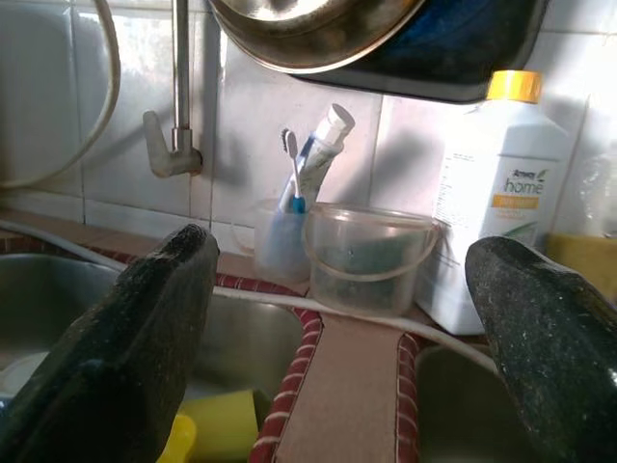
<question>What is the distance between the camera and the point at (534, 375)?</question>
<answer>It's 73 millimetres away.</answer>
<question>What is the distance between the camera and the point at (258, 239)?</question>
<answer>It's 413 millimetres away.</answer>
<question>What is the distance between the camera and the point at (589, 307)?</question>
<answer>It's 65 millimetres away.</answer>
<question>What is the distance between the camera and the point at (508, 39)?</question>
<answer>It's 332 millimetres away.</answer>
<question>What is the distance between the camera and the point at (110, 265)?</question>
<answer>It's 427 millimetres away.</answer>
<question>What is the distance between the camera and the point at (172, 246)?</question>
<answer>It's 82 millimetres away.</answer>
